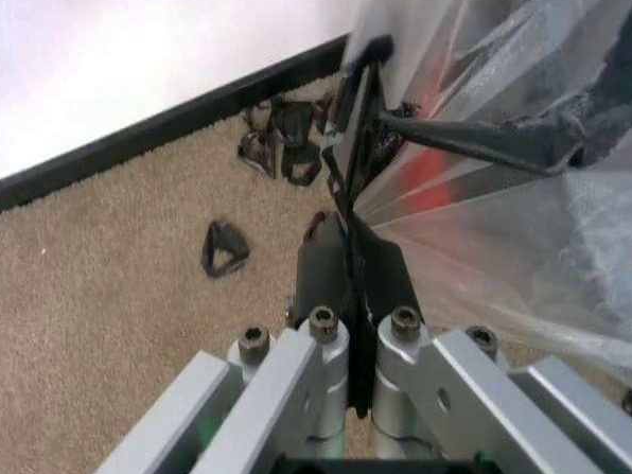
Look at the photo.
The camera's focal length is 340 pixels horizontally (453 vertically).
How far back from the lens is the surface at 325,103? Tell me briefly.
Maybe 51.7 cm.
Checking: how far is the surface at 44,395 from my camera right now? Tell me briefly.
About 42.9 cm from the camera.
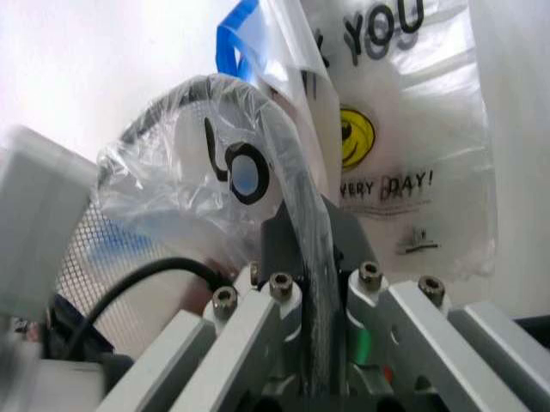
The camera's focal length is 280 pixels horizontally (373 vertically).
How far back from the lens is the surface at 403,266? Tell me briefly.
Maybe 38.6 cm.
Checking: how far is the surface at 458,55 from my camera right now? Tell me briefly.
About 27.8 cm from the camera.
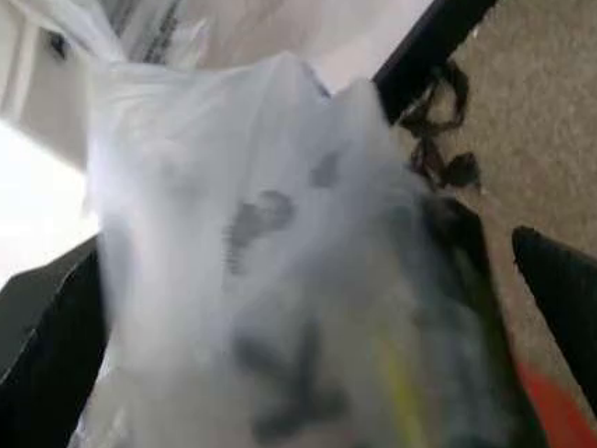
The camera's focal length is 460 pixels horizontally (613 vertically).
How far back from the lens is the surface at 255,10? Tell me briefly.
Maybe 34.0 cm.
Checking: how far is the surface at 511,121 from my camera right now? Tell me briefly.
About 39.4 cm from the camera.
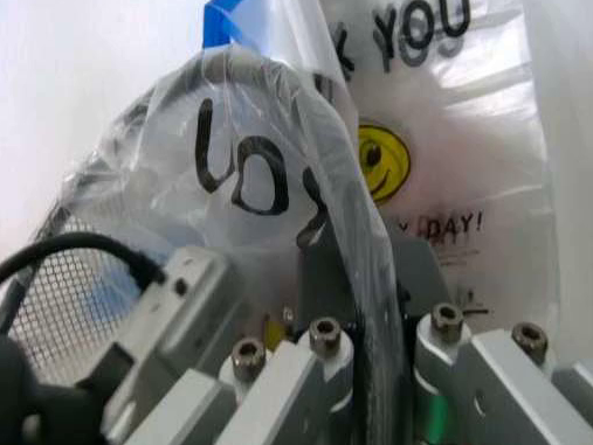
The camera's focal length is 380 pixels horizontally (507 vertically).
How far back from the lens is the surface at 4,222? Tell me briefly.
Maybe 53.4 cm.
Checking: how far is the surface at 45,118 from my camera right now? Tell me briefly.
About 46.9 cm from the camera.
